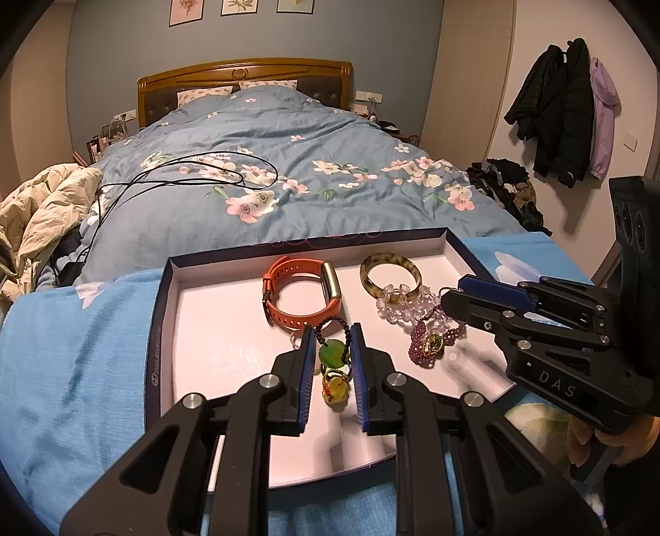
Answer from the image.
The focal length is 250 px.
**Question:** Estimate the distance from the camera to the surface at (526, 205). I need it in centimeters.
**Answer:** 118.6 cm

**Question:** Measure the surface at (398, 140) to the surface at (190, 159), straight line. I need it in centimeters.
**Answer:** 79.9 cm

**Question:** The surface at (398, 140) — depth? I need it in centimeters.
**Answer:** 94.3 cm

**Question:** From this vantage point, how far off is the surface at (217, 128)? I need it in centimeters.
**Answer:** 79.3 cm

